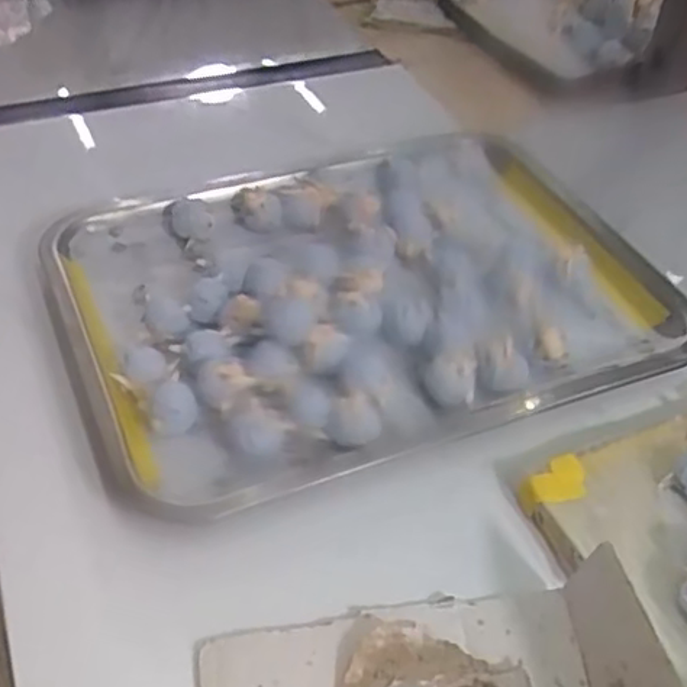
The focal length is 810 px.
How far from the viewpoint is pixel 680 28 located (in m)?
0.765

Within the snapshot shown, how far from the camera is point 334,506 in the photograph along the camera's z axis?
39.5 centimetres

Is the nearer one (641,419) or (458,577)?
(458,577)

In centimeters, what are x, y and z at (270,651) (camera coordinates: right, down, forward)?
(-3.2, 13.4, 34.3)

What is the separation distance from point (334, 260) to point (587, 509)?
21.6cm

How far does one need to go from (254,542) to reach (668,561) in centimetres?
20.0

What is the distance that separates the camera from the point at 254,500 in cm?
39.4

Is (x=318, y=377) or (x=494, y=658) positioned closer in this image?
(x=494, y=658)

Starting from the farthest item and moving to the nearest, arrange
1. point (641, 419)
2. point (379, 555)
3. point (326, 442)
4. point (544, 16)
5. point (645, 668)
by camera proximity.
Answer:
1. point (544, 16)
2. point (641, 419)
3. point (326, 442)
4. point (379, 555)
5. point (645, 668)

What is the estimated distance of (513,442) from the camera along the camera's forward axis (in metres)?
0.435

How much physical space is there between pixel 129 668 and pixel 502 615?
6.55 inches

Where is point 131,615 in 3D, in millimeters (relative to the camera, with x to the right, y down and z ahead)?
(-95, 122, 354)

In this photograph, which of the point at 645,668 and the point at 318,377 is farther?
the point at 318,377

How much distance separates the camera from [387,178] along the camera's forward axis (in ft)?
1.917

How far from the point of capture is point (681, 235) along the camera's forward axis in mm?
640

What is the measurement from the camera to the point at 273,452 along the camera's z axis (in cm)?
41.7

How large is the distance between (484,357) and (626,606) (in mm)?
169

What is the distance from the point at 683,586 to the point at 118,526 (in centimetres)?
26.8

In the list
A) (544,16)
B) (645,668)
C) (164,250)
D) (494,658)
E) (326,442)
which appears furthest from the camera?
(544,16)

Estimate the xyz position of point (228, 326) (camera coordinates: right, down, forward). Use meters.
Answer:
(-0.066, -0.009, 0.462)

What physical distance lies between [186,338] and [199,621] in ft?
0.541

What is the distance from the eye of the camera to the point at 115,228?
53.1 centimetres

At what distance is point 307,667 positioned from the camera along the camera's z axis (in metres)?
0.338
